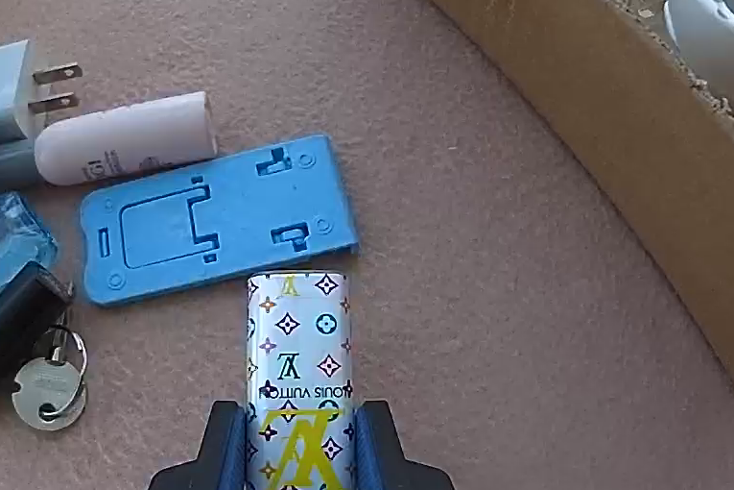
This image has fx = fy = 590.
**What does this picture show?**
A gripper holds a lighter-like item with a colourful Louis Vuitton pattern above a pinkish carpet, near a blue plastic stand, a plug, a key and other small items, with a cardboard box at the right.

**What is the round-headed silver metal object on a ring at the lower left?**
A key

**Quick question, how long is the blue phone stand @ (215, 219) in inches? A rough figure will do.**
3 inches

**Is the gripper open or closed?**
Closed around an object

